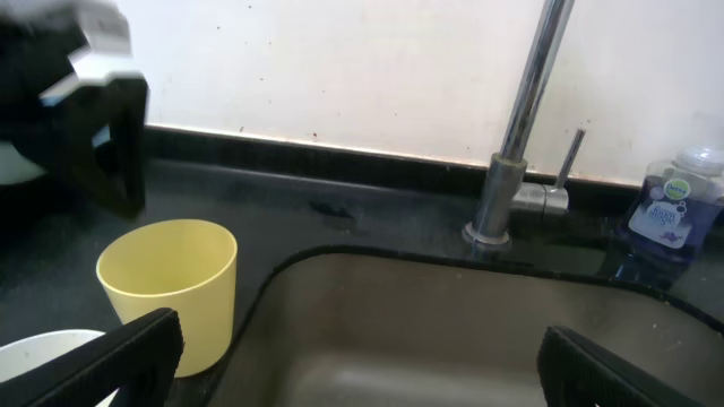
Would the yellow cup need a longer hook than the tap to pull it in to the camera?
no

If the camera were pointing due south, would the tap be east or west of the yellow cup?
west

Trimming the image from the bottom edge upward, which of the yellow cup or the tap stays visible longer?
the tap

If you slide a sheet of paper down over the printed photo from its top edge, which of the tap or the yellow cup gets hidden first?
the tap

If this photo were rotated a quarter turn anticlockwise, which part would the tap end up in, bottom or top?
top

